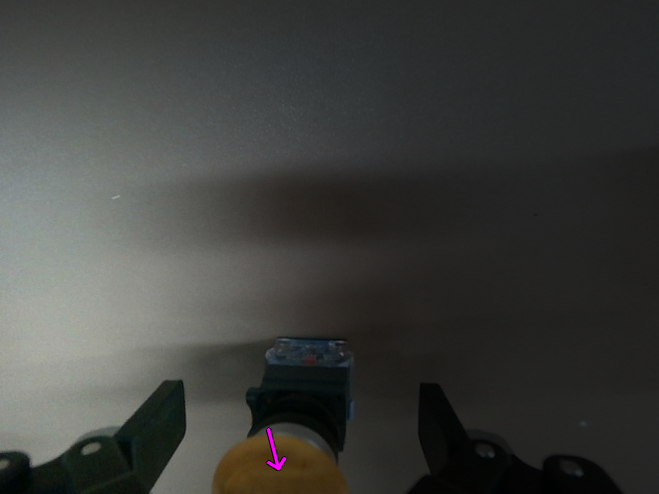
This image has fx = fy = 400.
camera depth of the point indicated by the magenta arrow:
10.7cm
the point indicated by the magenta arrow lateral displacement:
0.4cm left
